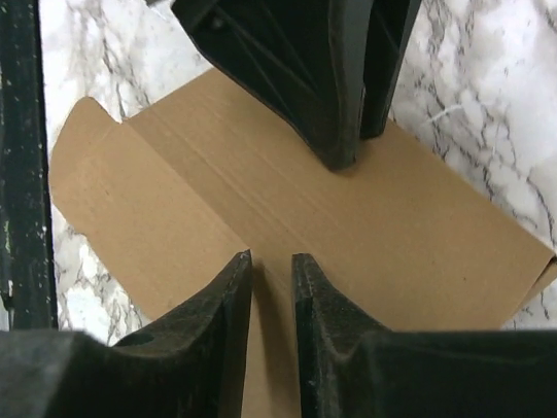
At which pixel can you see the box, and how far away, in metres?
[421, 239], 0.159 metres

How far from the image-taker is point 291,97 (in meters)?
0.150

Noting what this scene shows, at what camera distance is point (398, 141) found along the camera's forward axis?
7.04 inches

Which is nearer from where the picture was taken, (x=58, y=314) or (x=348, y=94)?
(x=348, y=94)

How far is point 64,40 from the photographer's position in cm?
33.5

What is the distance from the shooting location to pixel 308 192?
0.167 metres

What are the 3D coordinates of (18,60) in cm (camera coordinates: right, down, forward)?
(-22.6, -12.9, 35.5)

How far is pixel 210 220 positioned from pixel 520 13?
0.662ft

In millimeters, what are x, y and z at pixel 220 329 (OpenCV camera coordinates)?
(-11, 23, 79)

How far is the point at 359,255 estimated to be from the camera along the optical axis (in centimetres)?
15.6

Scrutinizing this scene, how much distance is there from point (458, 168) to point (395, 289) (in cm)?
10.7

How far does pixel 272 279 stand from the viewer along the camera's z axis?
15.3cm

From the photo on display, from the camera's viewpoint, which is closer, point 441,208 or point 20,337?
point 20,337

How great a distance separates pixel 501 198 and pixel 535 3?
0.107m

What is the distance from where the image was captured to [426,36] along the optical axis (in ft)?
0.766

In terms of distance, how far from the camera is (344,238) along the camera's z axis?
0.159m

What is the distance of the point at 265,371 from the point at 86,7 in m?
0.324

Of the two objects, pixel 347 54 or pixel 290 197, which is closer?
pixel 347 54
